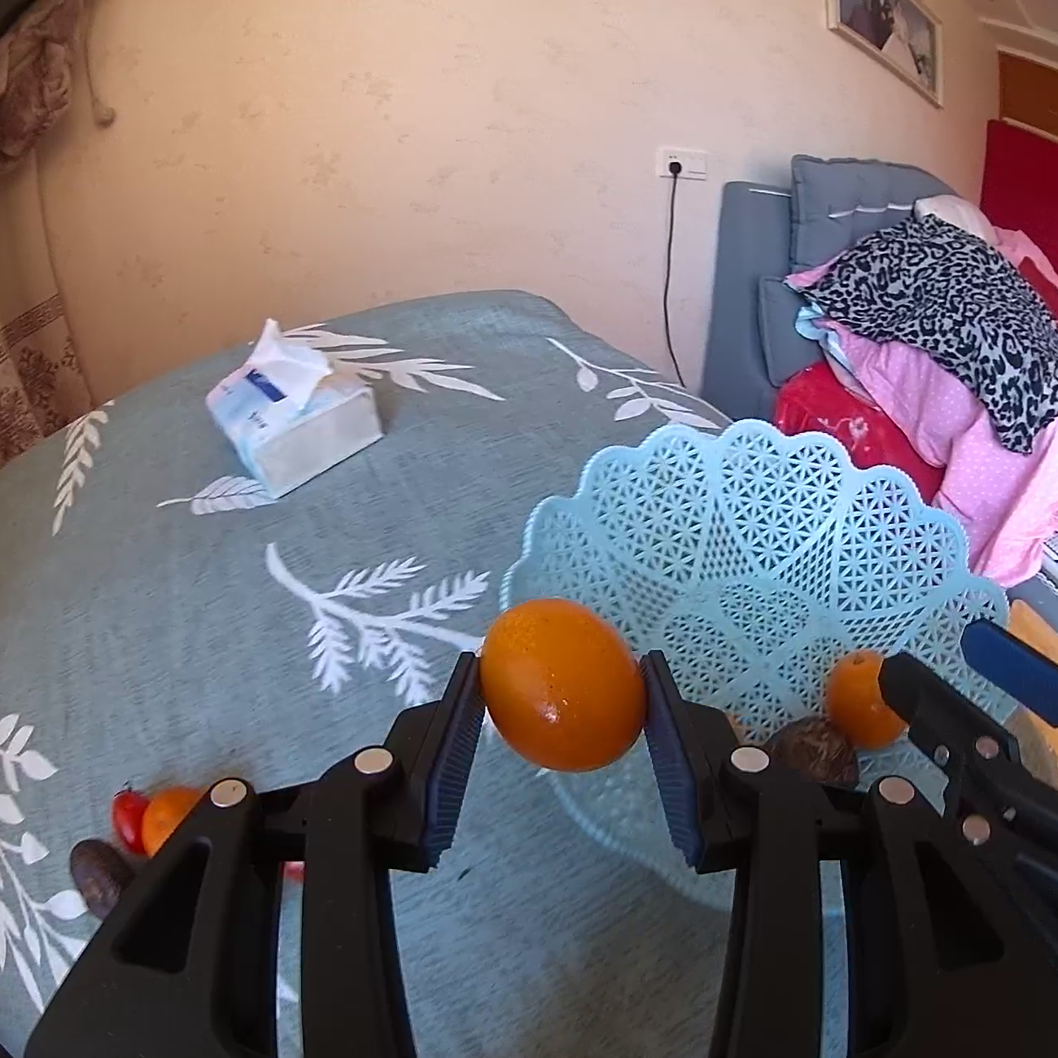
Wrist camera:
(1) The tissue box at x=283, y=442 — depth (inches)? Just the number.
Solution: 10.6
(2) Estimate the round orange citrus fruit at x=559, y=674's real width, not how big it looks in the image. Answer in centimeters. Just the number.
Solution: 3.5
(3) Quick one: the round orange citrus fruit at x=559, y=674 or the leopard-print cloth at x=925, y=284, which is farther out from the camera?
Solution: leopard-print cloth
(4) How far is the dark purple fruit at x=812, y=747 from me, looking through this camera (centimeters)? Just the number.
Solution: 15.3
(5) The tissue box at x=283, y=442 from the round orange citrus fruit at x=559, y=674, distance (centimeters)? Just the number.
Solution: 25.2
